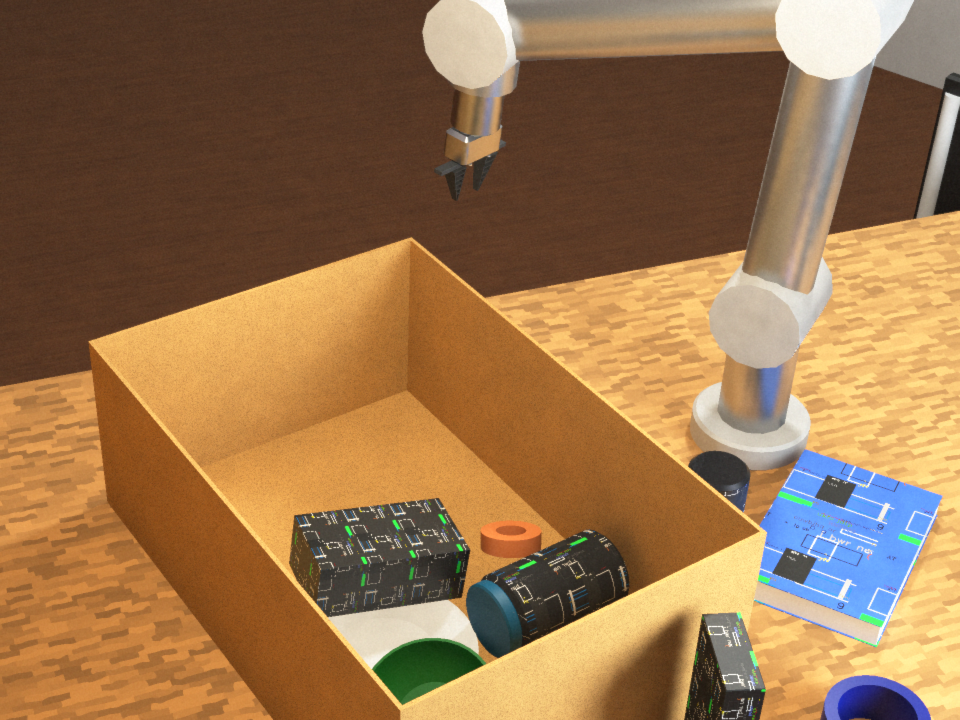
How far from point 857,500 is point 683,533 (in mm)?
323

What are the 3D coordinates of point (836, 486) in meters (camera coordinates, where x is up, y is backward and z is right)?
(-0.144, -1.863, 0.405)

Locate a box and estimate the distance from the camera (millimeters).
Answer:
(379, 556), 1645 millimeters

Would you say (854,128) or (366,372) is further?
(366,372)

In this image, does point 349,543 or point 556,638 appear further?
point 349,543

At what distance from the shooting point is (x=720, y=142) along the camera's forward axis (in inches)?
168.68

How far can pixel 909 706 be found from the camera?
62.13 inches

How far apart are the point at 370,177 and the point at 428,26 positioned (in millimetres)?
2233

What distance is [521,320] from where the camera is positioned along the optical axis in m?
2.159

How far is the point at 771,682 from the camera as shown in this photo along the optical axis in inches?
65.15

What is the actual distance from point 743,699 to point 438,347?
65.4 cm

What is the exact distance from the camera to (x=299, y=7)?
4855 mm

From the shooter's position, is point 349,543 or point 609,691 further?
point 349,543

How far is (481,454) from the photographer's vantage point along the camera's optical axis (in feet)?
6.270

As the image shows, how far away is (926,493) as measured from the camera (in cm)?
186.0

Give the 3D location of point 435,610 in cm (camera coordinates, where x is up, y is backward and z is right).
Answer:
(-25.9, -169.6, -4.6)

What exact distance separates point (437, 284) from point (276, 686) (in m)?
0.530

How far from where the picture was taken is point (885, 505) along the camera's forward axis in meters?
1.840
